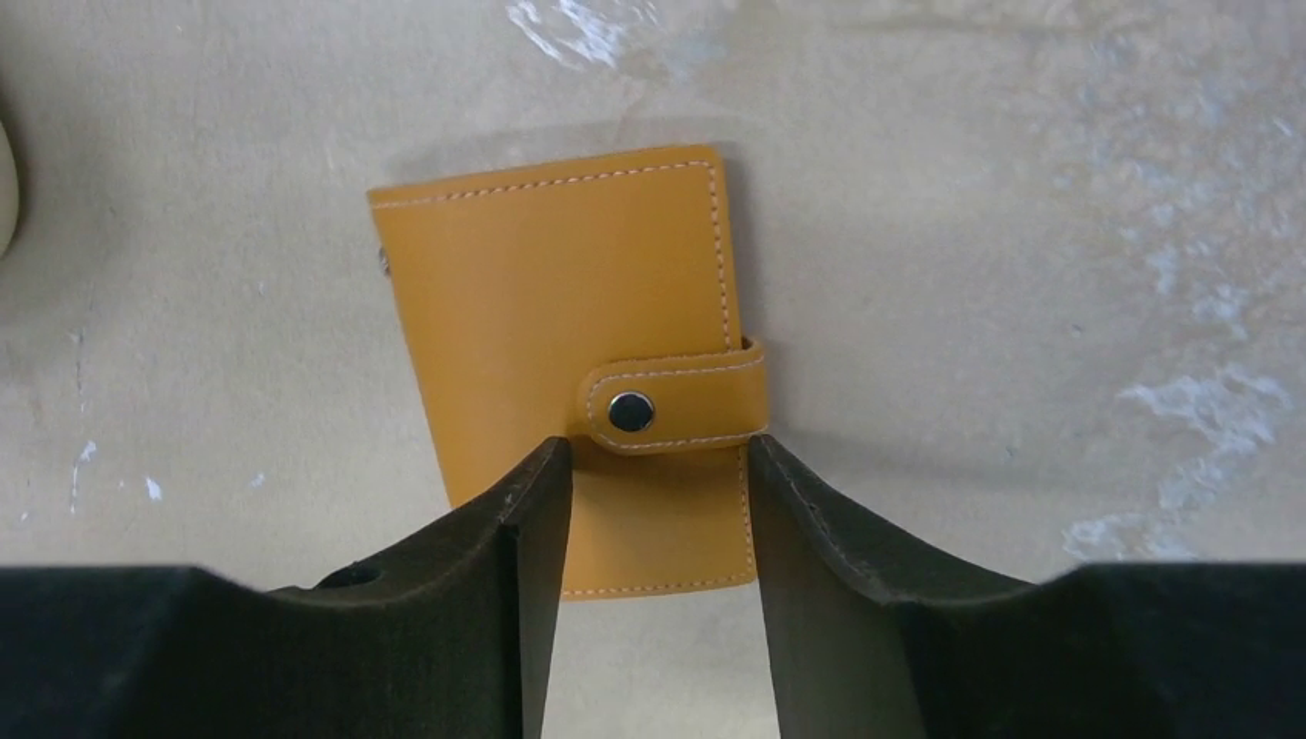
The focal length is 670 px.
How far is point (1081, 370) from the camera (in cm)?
14.5
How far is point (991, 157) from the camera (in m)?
0.13
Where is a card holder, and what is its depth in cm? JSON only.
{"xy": [559, 257], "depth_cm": 14.1}
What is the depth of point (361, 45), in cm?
14.5
